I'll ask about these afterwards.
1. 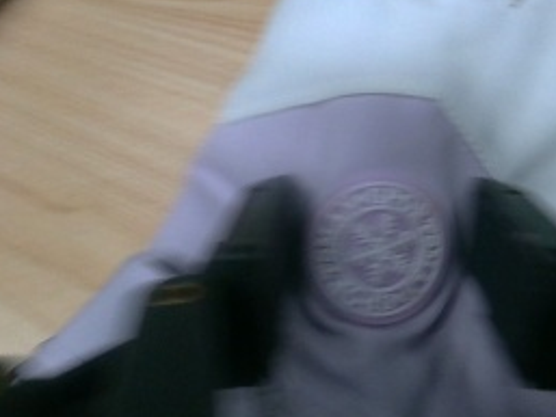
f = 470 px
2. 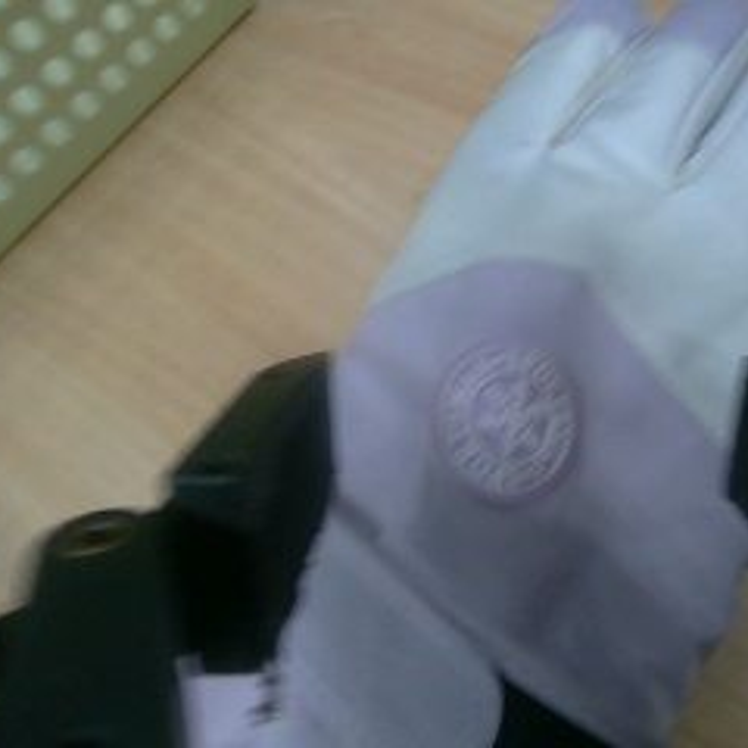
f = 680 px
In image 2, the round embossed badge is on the right.
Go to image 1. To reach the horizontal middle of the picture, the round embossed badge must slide left.
